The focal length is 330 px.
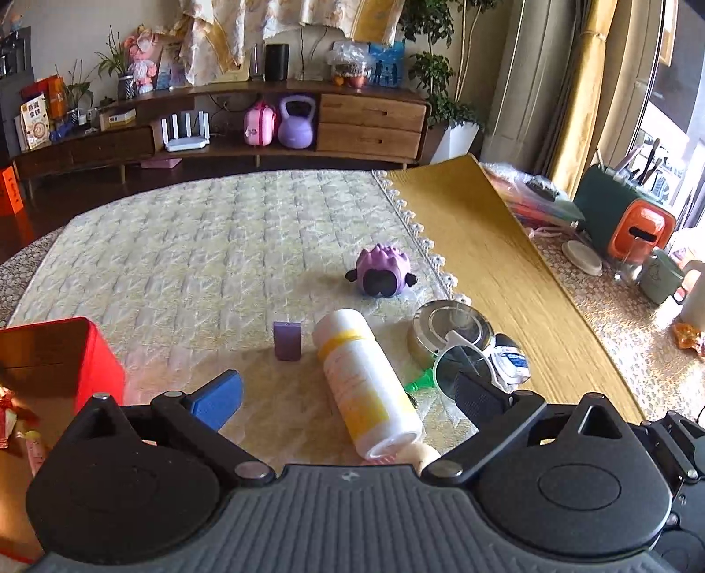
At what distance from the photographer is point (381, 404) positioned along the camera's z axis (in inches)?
7.53

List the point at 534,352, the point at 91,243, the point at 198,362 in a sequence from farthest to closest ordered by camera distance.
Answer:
the point at 91,243, the point at 534,352, the point at 198,362

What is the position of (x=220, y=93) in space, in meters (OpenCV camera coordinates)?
(-0.609, -0.954, 1.276)

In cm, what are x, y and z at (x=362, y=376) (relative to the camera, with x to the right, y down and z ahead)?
(0.9, 5.2, 20.8)

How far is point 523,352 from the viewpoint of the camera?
0.967 feet

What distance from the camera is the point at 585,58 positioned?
2.942 ft

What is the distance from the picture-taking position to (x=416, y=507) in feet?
0.160

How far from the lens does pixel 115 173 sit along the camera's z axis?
60.48 inches

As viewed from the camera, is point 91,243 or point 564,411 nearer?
point 564,411

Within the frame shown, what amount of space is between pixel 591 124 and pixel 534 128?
31.8 centimetres

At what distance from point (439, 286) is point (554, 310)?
0.155 m

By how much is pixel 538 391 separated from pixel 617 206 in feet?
1.265

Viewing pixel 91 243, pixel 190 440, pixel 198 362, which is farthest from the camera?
pixel 91 243

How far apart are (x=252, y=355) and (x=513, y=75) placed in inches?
68.85

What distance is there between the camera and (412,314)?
12.49 inches

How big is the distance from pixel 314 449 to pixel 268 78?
177.3cm

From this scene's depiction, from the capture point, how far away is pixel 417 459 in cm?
18.2

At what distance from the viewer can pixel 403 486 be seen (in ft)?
0.180

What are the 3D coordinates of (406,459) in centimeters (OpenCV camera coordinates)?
(3.6, 10.3, 18.7)

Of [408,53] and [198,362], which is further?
[408,53]

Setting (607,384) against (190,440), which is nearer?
(190,440)

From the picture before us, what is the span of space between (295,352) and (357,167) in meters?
1.502

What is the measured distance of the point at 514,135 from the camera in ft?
4.607
